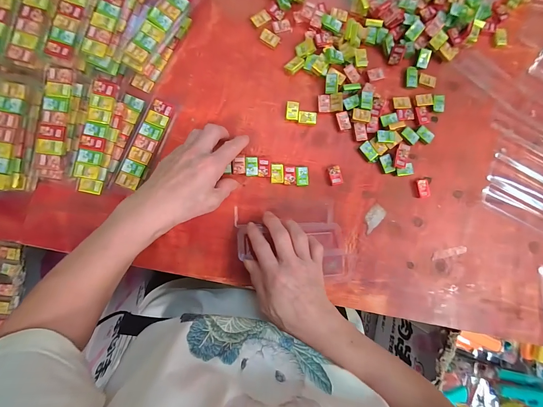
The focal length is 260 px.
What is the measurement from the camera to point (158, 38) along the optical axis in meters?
0.327

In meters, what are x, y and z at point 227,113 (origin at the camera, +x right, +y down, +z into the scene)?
(-0.060, -0.124, 0.361)

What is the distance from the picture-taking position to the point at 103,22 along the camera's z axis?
1.045ft

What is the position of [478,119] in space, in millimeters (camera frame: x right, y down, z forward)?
(309, -125, 390)

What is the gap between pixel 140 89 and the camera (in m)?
0.345

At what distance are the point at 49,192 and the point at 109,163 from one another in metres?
0.085

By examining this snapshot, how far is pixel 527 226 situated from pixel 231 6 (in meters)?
0.542

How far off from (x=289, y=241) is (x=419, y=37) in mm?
365

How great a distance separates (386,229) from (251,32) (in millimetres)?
340

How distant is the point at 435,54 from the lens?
39.2cm

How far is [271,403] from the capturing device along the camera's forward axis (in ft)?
0.741

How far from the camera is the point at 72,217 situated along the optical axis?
13.04 inches

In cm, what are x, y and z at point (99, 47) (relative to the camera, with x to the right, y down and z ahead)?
(-20.6, -18.7, 31.4)

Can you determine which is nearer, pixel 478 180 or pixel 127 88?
pixel 127 88

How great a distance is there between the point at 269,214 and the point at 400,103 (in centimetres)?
25.1

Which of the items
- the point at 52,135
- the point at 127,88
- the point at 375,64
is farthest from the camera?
the point at 375,64

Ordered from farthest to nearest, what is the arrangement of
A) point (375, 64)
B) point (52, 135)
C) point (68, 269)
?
1. point (375, 64)
2. point (52, 135)
3. point (68, 269)

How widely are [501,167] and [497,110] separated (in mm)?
87

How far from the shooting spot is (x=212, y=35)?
0.368 metres

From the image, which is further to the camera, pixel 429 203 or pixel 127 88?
pixel 429 203

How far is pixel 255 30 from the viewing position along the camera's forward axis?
0.372 metres

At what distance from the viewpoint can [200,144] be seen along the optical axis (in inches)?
11.42

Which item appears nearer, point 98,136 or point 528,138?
point 98,136
